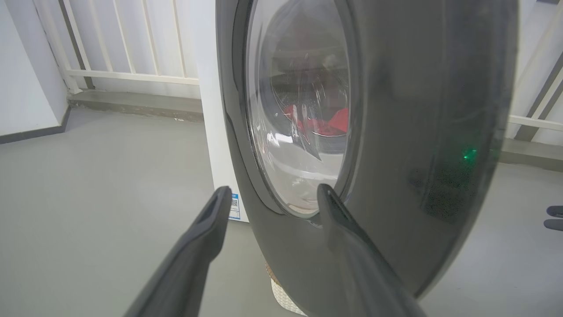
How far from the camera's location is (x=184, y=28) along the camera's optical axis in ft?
3.873

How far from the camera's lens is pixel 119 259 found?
594 mm

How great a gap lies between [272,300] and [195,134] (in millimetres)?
1035

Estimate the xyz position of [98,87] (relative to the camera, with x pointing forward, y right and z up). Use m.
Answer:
(1.563, -1.378, 0.620)

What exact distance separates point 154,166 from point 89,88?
1.185 meters

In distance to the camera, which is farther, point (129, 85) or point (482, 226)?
point (129, 85)

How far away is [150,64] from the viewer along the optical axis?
1.346 meters

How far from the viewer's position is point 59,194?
79.5 cm

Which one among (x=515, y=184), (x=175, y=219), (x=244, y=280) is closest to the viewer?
(x=244, y=280)

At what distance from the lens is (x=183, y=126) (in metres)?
1.356

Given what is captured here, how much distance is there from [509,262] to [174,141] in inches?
59.80

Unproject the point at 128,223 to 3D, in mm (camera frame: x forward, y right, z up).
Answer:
(702, -510, -177)

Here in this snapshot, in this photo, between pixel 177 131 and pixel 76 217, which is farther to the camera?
pixel 177 131

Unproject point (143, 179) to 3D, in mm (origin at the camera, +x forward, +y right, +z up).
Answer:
(902, -586, -41)

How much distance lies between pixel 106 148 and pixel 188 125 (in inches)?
18.10

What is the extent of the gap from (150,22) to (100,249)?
1248mm

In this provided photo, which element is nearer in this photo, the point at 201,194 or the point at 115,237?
the point at 115,237

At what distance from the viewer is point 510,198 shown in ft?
3.120

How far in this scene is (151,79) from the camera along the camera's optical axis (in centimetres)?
140.2

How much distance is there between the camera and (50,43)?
4.091ft

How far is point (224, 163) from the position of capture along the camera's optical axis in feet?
1.924

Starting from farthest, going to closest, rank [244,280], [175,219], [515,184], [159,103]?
1. [159,103]
2. [515,184]
3. [175,219]
4. [244,280]

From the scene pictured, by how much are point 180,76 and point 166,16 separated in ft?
1.073
